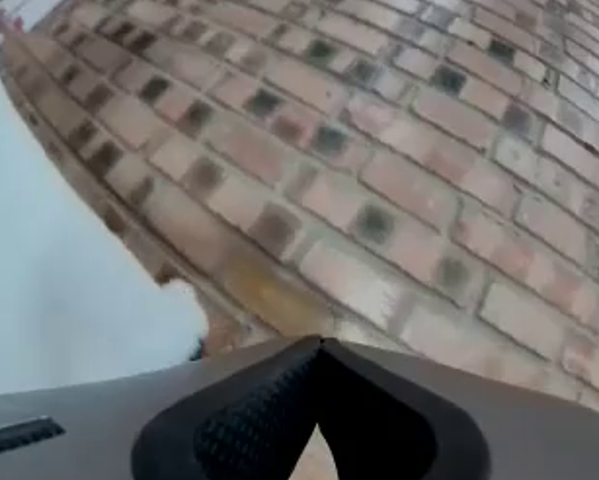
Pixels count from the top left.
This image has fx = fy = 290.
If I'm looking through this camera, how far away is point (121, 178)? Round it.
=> about 35 centimetres
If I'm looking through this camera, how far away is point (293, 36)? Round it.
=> about 37 centimetres
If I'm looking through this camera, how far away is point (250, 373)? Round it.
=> about 9 centimetres
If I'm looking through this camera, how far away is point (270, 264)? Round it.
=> about 31 centimetres
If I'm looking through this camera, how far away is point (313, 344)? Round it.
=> about 11 centimetres
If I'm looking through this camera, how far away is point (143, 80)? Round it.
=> about 38 centimetres
